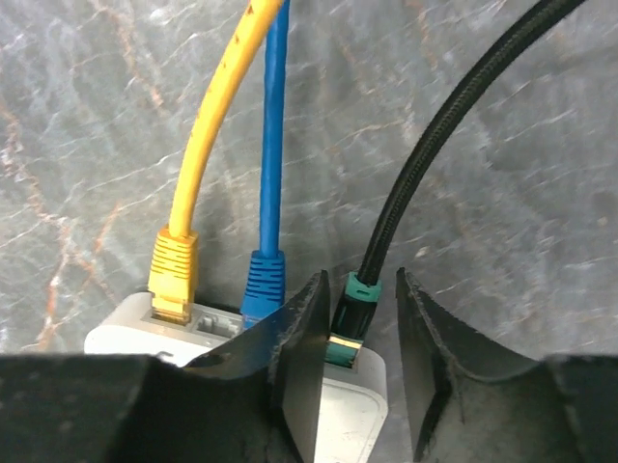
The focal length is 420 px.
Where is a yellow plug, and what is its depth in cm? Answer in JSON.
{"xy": [174, 267], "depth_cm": 13.0}
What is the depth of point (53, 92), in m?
0.134
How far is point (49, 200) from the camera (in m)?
0.145
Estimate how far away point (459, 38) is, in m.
0.141
